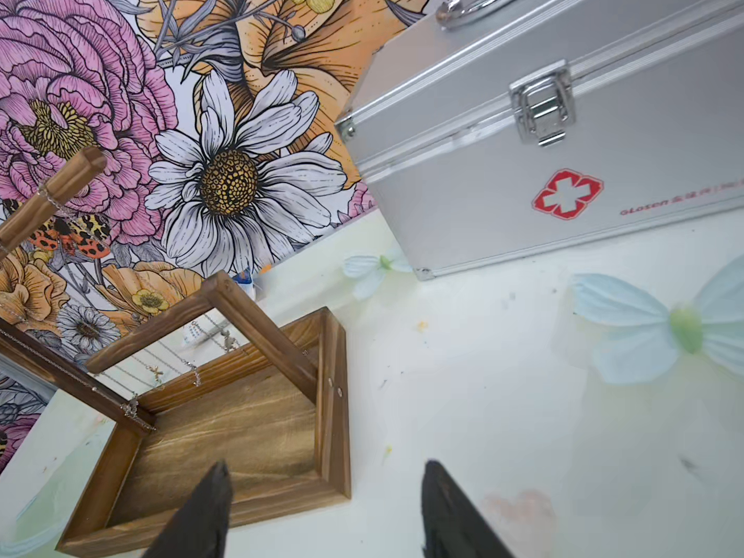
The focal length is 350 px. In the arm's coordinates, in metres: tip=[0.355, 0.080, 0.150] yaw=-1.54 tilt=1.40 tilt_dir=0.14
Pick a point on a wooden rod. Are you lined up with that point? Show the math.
Wooden rod: at (87, 163)
Going straight down, the gripper lands: below the picture
Gap right in the picture ≈ -0.132 m
Gap up in the picture ≈ 0.186 m
Picture right, in the arm's axes = (cos(yaw), sin(yaw)) = (cos(-1.54), sin(-1.54)) = (0.031, -1.000)
Picture up, in the arm's axes = (-sin(yaw), cos(yaw)) = (1.000, 0.031)
Move = gap right × picture right + gap up × picture up = -0.132 × (0.031, -1.000) + 0.186 × (1.000, 0.031) = (0.182, 0.138) m
Goal = tip + move = (0.355, 0.080) + (0.182, 0.138) = (0.537, 0.218) m
Length of the move = √(0.182² + 0.138²) = 0.228 m
Lined up (within 0.02 m)? 0.228 ≥ 0.02, so no
